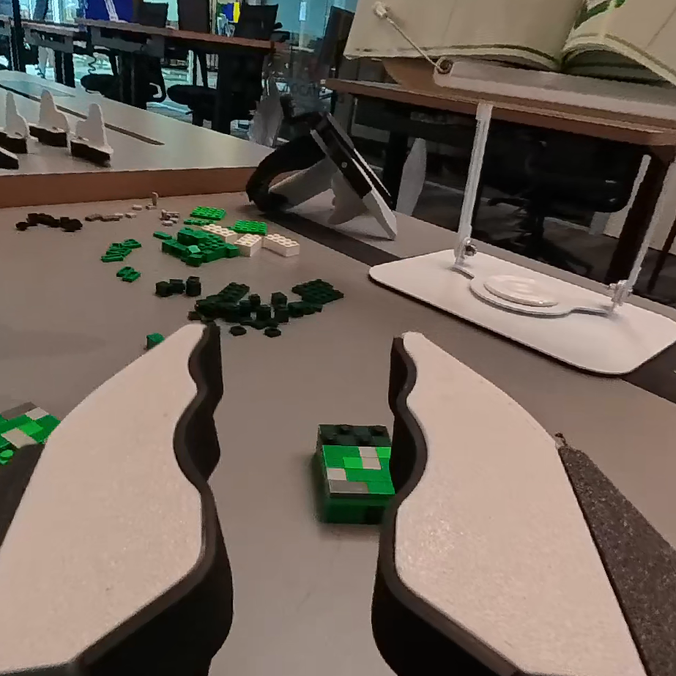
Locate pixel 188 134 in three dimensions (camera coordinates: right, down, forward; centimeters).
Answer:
(-23.7, -30.5, 92.6)

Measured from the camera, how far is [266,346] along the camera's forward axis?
1.227ft

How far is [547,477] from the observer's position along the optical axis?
0.088 metres

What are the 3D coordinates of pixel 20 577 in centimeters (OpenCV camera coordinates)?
(-3.9, 2.9, 6.7)

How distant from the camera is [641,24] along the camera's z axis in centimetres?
35.8

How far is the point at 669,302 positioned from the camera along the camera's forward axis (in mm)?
2782

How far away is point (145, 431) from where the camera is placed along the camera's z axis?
91mm

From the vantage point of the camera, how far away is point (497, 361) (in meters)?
0.402

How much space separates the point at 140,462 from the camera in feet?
0.279

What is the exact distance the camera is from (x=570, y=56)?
1.307 ft

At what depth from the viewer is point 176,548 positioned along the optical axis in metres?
0.072
